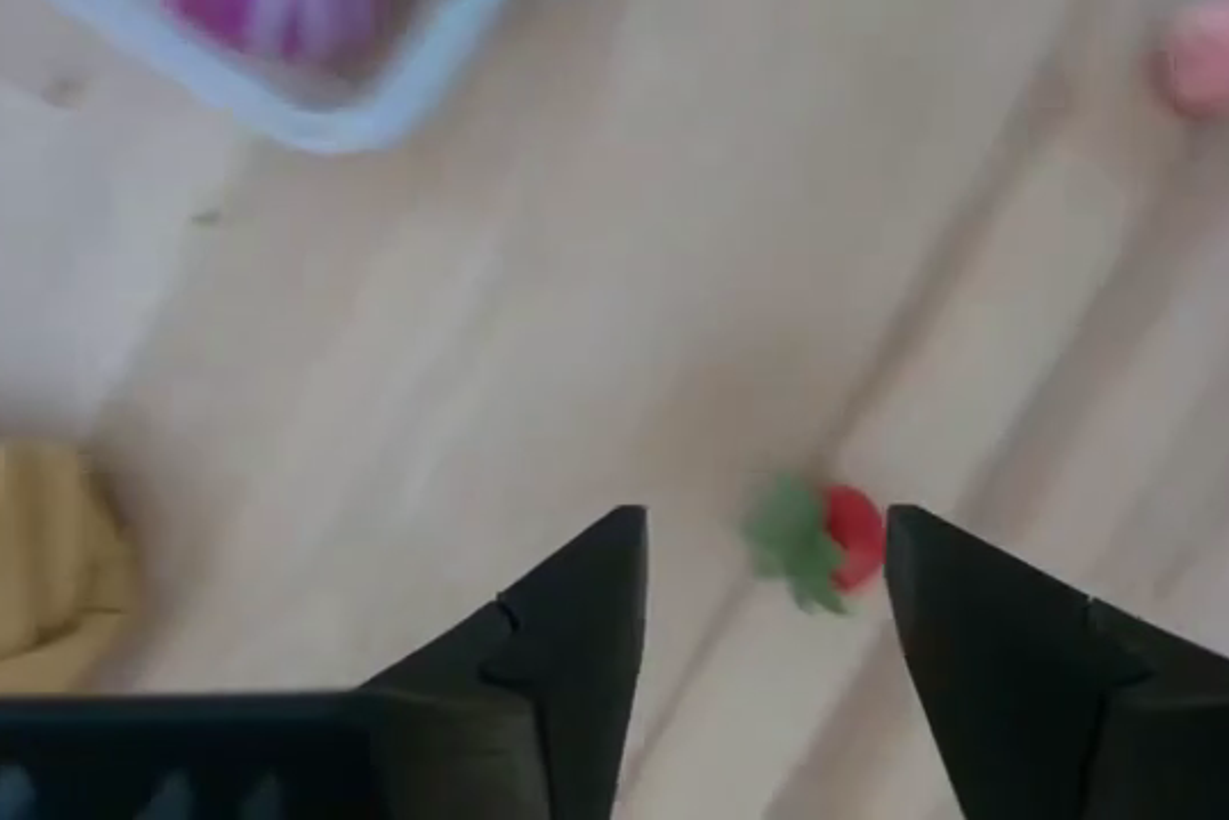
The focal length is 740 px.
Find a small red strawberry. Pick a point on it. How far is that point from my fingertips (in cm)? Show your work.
Where the fingertips would meet: pixel (773, 545), depth ≈ 11.0 cm
Small red strawberry: pixel (818, 540), depth ≈ 22.0 cm
Forward = object depth - fingertip depth = 22.0 - 11.0 = 11.0 cm
Right of the fingertips ≈ 2.4 cm
Down from the fingertips ≈ 1.8 cm
Straight-line distance = √(forward² + right² + down²) = √(11.0² + 2.4² + 1.8²) = 11.4 cm
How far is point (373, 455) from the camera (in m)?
0.22
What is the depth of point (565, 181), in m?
0.21
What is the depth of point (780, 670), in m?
0.23
